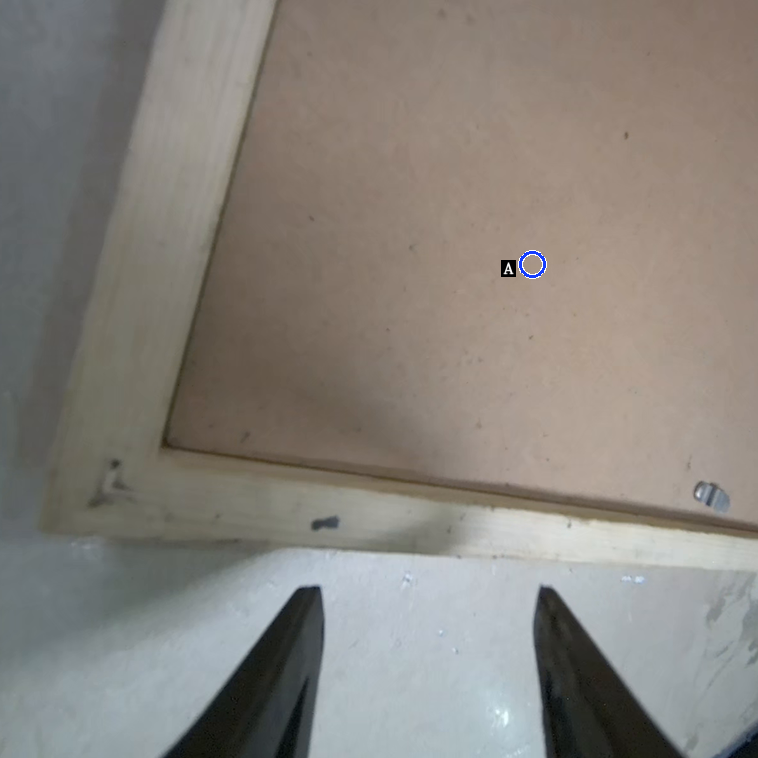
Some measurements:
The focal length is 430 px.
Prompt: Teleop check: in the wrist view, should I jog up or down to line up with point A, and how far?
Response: up 5.9 cm

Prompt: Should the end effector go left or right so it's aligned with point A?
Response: right

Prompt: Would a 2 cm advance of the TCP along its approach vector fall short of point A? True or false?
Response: true

